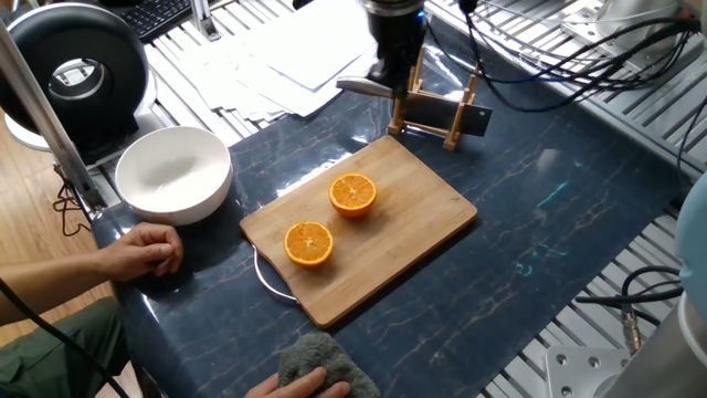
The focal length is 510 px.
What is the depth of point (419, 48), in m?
0.734
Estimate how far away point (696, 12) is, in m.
0.369
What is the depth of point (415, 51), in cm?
73.3
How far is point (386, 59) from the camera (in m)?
0.672
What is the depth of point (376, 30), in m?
0.650
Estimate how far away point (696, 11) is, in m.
0.368
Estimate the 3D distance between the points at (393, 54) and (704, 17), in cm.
37.6
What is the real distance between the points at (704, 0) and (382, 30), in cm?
36.4
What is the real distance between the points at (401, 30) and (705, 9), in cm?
34.7
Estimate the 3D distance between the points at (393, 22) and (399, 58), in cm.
6.7
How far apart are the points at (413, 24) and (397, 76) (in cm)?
10.0
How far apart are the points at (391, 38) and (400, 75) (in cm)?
8.0
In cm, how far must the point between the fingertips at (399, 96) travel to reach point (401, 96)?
1.4
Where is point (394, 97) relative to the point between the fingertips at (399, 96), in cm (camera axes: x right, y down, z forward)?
-0.8, 0.4, -1.3
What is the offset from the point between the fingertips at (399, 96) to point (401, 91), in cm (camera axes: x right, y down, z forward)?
0.1, -0.4, -2.2
